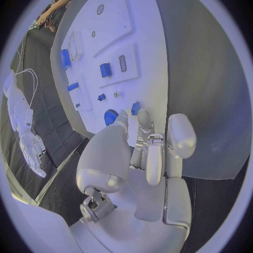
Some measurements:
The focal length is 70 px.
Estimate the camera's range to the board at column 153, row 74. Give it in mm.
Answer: 104
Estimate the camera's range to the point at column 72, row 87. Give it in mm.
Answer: 174
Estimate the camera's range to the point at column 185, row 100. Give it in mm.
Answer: 101
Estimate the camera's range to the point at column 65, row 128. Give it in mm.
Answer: 904
